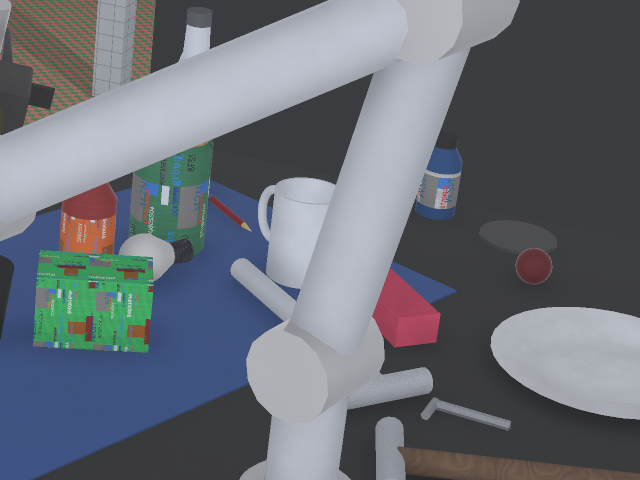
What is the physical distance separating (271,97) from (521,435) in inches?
22.45

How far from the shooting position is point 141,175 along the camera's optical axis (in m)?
1.89

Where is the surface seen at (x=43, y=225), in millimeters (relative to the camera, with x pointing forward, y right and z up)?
(1971, -322, 17)

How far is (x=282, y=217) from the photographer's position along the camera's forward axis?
1.87 meters

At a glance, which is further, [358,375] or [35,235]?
[35,235]

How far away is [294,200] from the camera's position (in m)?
1.86

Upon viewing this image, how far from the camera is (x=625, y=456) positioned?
163.9 centimetres

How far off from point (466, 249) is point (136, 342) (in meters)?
0.51

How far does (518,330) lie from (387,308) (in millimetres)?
152

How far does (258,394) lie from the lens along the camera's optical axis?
1.39 meters

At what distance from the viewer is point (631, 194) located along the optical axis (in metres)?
2.18

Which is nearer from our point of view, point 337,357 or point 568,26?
point 337,357

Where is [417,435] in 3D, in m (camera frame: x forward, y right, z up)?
(1.630, 0.094, -0.188)

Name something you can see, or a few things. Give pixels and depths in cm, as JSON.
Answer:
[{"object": "coaster", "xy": [517, 236], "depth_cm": 210.1}, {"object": "box", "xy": [93, 301], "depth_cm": 168.4}]

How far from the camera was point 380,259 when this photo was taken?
1326 mm

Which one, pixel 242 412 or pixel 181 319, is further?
pixel 181 319

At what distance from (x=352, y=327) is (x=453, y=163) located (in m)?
0.78

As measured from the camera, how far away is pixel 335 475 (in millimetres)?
1437
